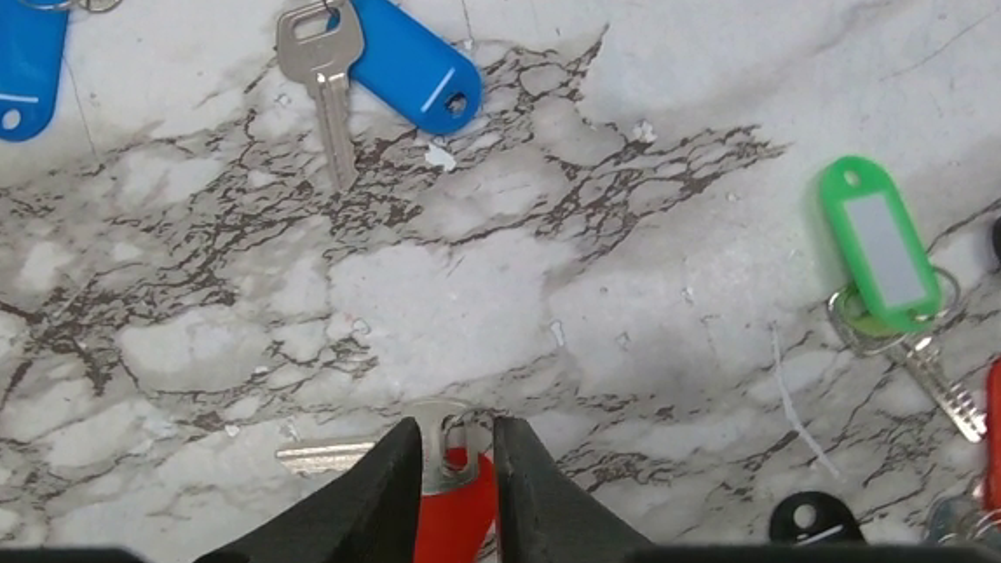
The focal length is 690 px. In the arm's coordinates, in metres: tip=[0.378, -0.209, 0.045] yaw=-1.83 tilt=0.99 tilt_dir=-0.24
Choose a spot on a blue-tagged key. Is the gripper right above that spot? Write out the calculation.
Blue-tagged key: at (25, 33)
Going straight down, the gripper lands at: (466, 431)
Gap right in the picture ≈ -0.121 m
Gap up in the picture ≈ 0.111 m
Picture right, in the arm's axes = (cos(yaw), sin(yaw)) = (cos(-1.83), sin(-1.83)) = (-0.256, -0.967)
Picture up, in the arm's axes = (-sin(yaw), cos(yaw)) = (0.967, -0.256)
Move = gap right × picture right + gap up × picture up = -0.121 × (-0.256, -0.967) + 0.111 × (0.967, -0.256) = (0.138, 0.089) m
Target = tip + move = (0.378, -0.209) + (0.138, 0.089) = (0.516, -0.120) m
Length of the move = √(0.138² + 0.089²) = 0.164 m
Lined up (within 0.02 m)? 0.164 ≥ 0.02, so no
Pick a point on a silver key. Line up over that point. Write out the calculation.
Silver key: at (316, 60)
Going straight down, the gripper lands at: (466, 431)
Gap right in the picture ≈ -0.040 m
Gap up in the picture ≈ 0.100 m
Picture right, in the arm's axes = (cos(yaw), sin(yaw)) = (cos(-1.83), sin(-1.83)) = (-0.256, -0.967)
Picture up, in the arm's axes = (-sin(yaw), cos(yaw)) = (0.967, -0.256)
Move = gap right × picture right + gap up × picture up = -0.040 × (-0.256, -0.967) + 0.100 × (0.967, -0.256) = (0.107, 0.013) m
Target = tip + move = (0.378, -0.209) + (0.107, 0.013) = (0.485, -0.196) m
Length of the move = √(0.107² + 0.013²) = 0.108 m
Lined up to begin with (within 0.02 m)? 0.108 ≥ 0.02, so no
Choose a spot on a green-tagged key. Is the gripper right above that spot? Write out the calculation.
Green-tagged key: at (865, 211)
Going straight down, the gripper lands at: (466, 431)
Gap right in the picture ≈ 0.103 m
Gap up in the picture ≈ 0.055 m
Picture right, in the arm's axes = (cos(yaw), sin(yaw)) = (cos(-1.83), sin(-1.83)) = (-0.256, -0.967)
Picture up, in the arm's axes = (-sin(yaw), cos(yaw)) = (0.967, -0.256)
Move = gap right × picture right + gap up × picture up = 0.103 × (-0.256, -0.967) + 0.055 × (0.967, -0.256) = (0.027, -0.114) m
Target = tip + move = (0.378, -0.209) + (0.027, -0.114) = (0.405, -0.323) m
Length of the move = √(0.027² + (-0.114)²) = 0.117 m
Lined up (within 0.02 m)? 0.117 ≥ 0.02, so no
